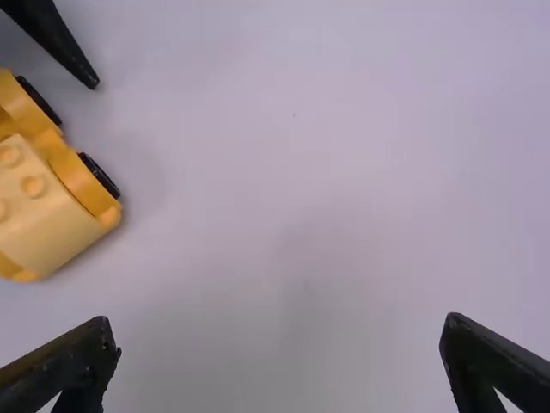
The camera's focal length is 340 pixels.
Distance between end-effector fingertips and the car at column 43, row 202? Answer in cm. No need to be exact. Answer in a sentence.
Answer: The car at column 43, row 202 lies roughly 11 centimetres from the fingertips.
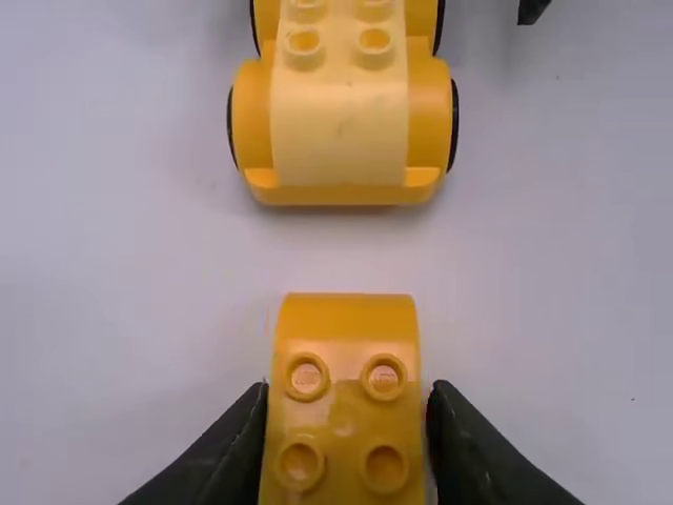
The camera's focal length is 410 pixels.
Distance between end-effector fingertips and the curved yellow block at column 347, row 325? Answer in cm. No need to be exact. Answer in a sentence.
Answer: The curved yellow block at column 347, row 325 lies roughly 2 centimetres from the fingertips.
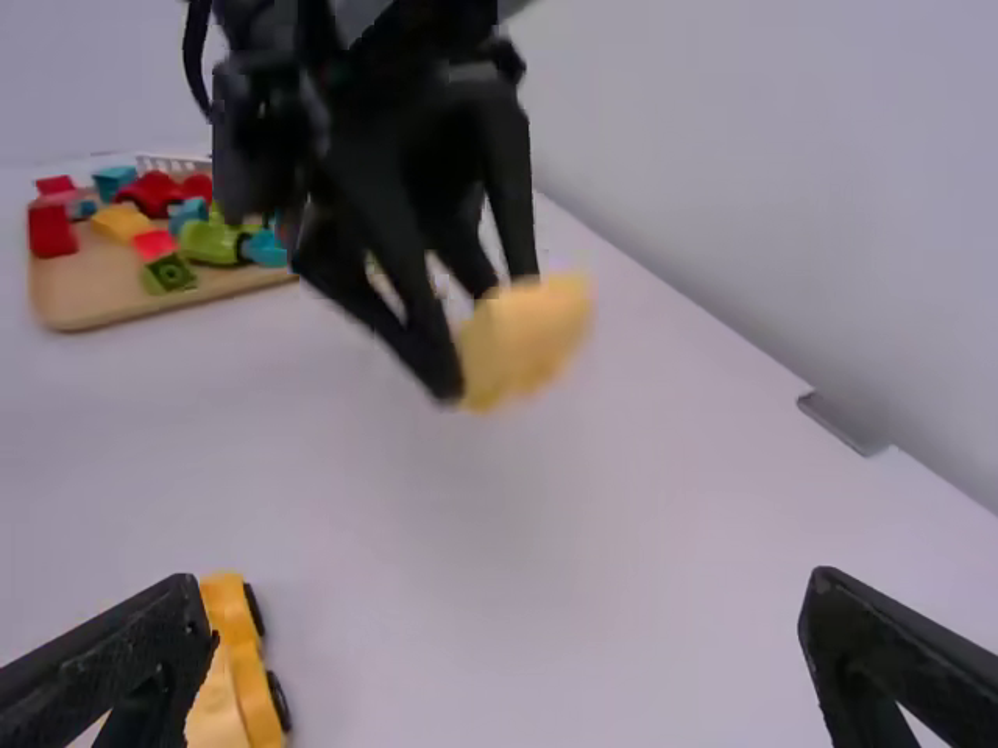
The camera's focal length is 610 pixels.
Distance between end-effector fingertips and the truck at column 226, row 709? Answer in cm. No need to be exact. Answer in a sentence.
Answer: The truck at column 226, row 709 lies roughly 20 centimetres from the fingertips.
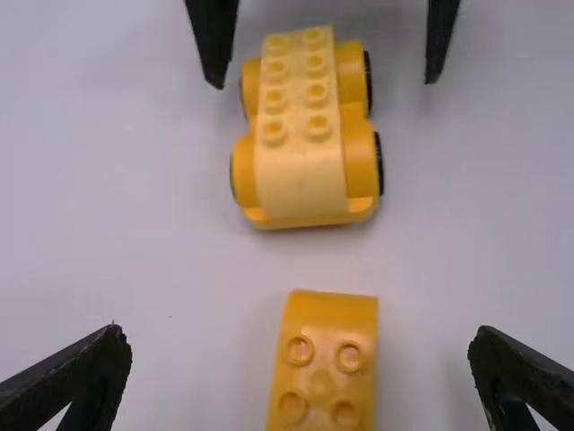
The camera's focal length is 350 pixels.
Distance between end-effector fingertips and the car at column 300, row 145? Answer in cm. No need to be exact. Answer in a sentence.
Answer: The car at column 300, row 145 lies roughly 7 centimetres from the fingertips.
